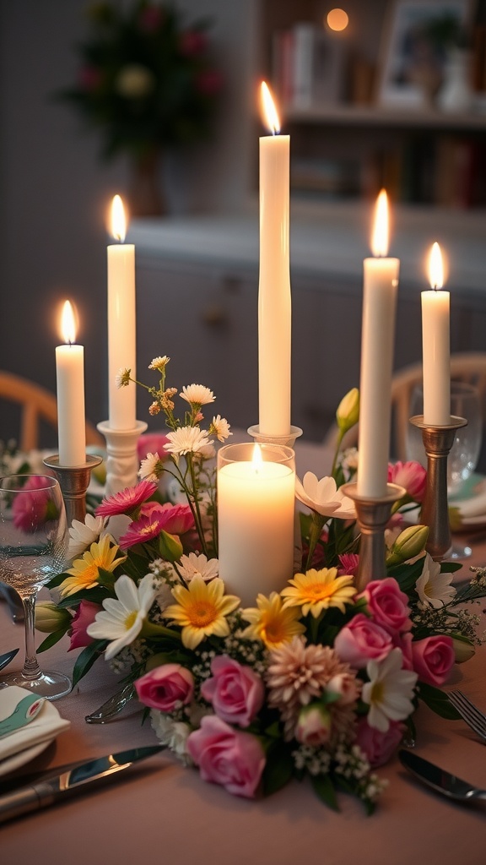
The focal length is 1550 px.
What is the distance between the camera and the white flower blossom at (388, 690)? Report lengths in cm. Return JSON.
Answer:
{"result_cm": 106.5}
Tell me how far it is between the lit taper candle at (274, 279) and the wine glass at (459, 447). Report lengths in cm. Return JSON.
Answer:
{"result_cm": 41.8}
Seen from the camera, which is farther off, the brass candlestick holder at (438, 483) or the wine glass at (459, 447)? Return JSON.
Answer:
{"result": "wine glass"}
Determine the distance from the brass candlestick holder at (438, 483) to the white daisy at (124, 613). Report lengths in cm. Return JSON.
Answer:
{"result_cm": 27.6}
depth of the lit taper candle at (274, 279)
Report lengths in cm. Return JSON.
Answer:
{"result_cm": 119.1}
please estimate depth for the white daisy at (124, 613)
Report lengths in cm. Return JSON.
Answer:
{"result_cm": 110.5}
